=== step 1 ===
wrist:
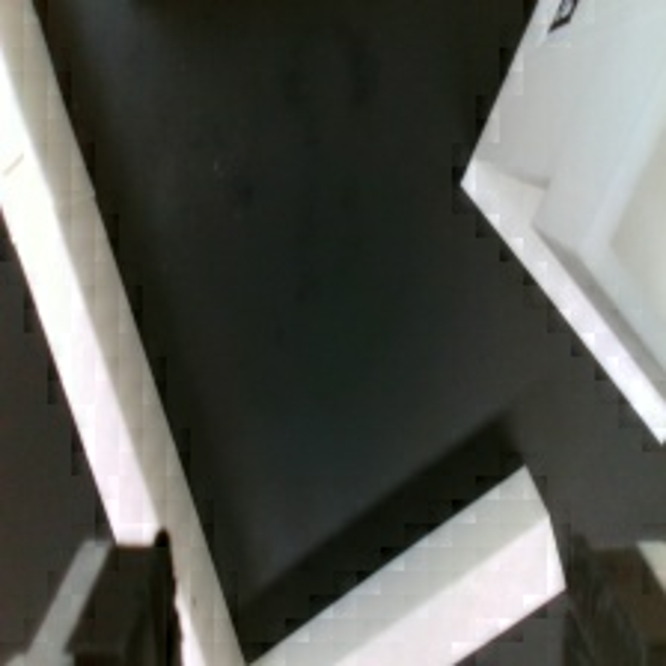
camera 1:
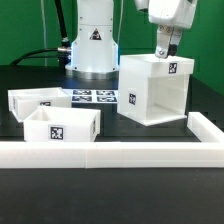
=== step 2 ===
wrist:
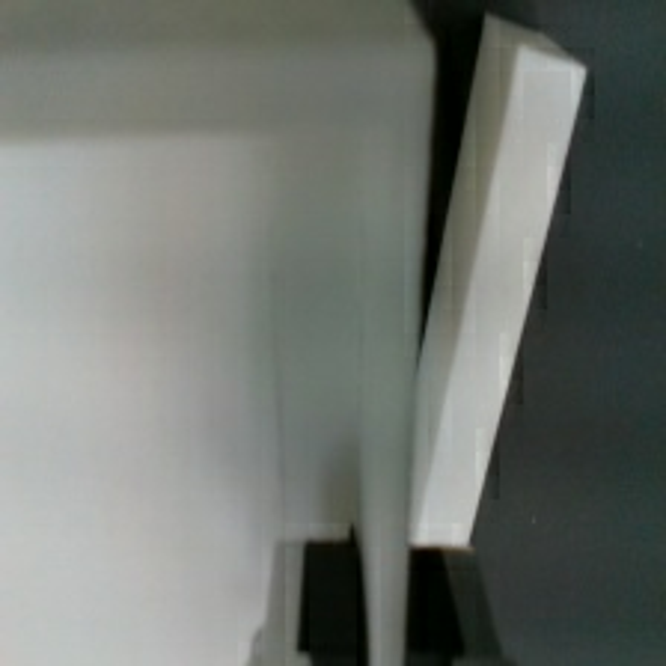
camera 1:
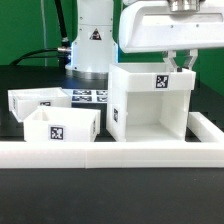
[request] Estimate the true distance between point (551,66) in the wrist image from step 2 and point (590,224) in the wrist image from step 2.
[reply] The straight-line distance between point (551,66) in the wrist image from step 2 and point (590,224) in the wrist image from step 2 is 6.0 centimetres.
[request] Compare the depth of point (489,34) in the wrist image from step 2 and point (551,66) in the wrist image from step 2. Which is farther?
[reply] For point (489,34) in the wrist image from step 2 versus point (551,66) in the wrist image from step 2, the deeper object is point (489,34) in the wrist image from step 2.
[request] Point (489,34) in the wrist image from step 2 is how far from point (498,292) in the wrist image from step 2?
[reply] The Euclidean distance from point (498,292) in the wrist image from step 2 to point (489,34) in the wrist image from step 2 measures 4.8 centimetres.
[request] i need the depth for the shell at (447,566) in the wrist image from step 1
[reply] Measured from the camera, the shell at (447,566) in the wrist image from step 1 is 20.8 centimetres away.
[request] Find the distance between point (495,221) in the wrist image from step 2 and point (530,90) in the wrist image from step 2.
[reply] Measured point to point, point (495,221) in the wrist image from step 2 and point (530,90) in the wrist image from step 2 are 2.3 centimetres apart.
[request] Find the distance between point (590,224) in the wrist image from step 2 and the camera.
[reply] Seen from the camera, point (590,224) in the wrist image from step 2 lies at a depth of 17.9 centimetres.
